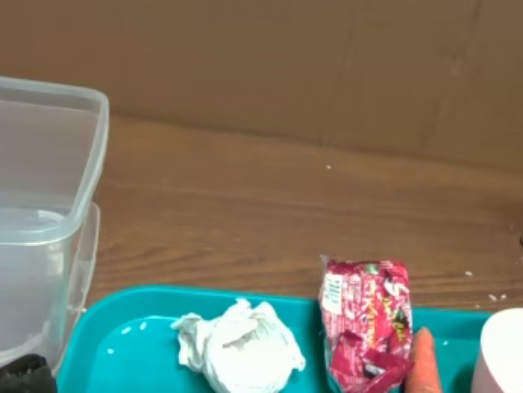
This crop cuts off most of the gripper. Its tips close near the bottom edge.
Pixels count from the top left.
**In image terms, is the tissue left of the end effector? Answer in JSON.**
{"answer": true}

**What's the camera's distance to the tissue (m)? Answer in JSON.**
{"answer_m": 0.278}

